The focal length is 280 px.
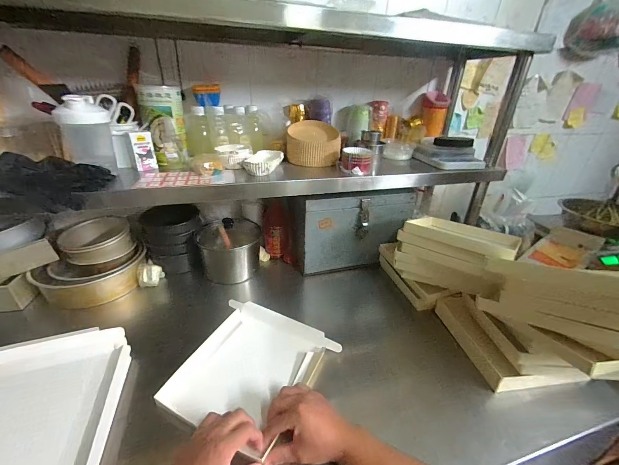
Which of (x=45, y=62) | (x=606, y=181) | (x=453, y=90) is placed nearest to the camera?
(x=45, y=62)

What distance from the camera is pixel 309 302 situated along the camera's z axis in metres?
0.888

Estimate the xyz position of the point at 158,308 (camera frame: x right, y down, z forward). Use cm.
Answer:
(-42.9, 21.6, 79.1)

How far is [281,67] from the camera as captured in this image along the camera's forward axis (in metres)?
0.792

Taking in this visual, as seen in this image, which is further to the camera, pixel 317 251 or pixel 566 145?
pixel 566 145

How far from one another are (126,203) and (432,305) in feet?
2.891

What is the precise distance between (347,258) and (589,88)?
1.245 metres

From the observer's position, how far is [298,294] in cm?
89.8

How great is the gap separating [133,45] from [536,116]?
138.7 cm

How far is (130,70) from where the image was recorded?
2.261 feet

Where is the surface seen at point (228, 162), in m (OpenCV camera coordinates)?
(-0.204, -0.175, 0.697)

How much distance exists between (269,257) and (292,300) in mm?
158

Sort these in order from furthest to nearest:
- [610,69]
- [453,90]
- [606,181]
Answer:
[606,181] → [610,69] → [453,90]

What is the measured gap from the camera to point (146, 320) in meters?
0.768

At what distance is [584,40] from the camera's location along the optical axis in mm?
953

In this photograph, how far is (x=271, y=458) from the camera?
421 mm

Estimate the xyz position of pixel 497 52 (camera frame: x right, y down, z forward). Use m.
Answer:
(0.549, -0.526, 0.814)

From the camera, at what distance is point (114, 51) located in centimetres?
74.1

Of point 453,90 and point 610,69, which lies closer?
point 453,90

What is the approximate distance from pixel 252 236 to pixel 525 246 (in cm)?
88.6

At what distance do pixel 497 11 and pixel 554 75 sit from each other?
396mm

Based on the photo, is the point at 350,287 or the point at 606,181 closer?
the point at 350,287

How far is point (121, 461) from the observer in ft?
1.470
